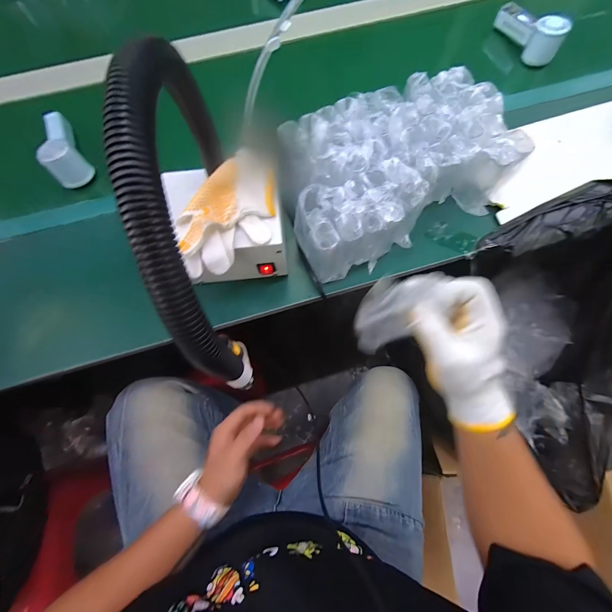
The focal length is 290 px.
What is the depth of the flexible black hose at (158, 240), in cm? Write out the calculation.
Edge pixels: (155, 36), (204, 373)
Real span ≈ 30.2 cm
Span in the image = sqrt((204 - 155)^2 + (373 - 36)^2) = 341 px
Distance = focal length * real span / span in the image = 290 * 30.2 / 341 = 25.7 cm
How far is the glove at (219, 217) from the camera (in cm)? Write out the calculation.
Edge pixels: (245, 148), (192, 280)
Real span ≈ 17.9 cm
Span in the image = sqrt((245 - 192)^2 + (280 - 148)^2) = 142 px
Distance = focal length * real span / span in the image = 290 * 17.9 / 142 = 36.6 cm
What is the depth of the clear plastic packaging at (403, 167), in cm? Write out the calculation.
Edge pixels: (295, 238), (530, 138)
Real span ≈ 39.1 cm
Span in the image = sqrt((530 - 295)^2 + (238 - 138)^2) = 255 px
Distance = focal length * real span / span in the image = 290 * 39.1 / 255 = 44.5 cm
